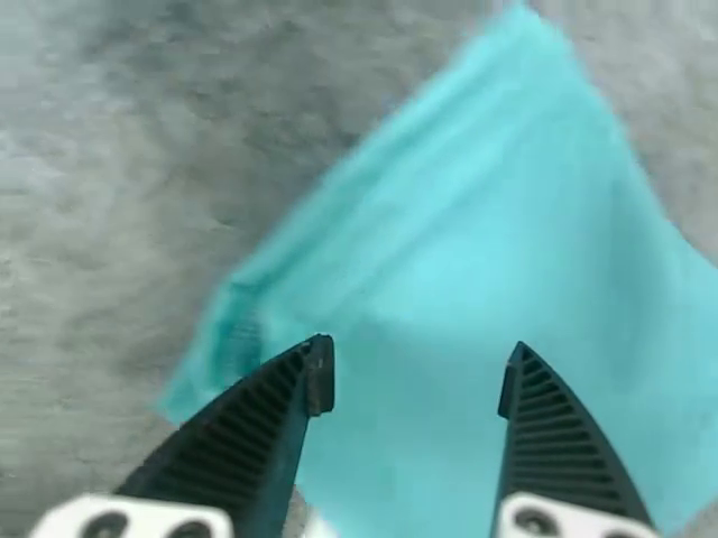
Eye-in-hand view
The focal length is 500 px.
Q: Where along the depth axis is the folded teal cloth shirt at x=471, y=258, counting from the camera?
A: 16.9 centimeters
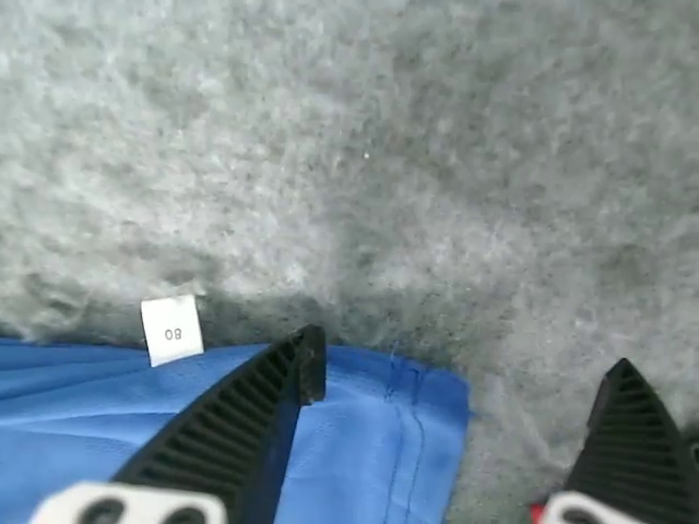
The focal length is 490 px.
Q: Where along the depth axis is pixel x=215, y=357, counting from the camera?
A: 13.7 centimeters
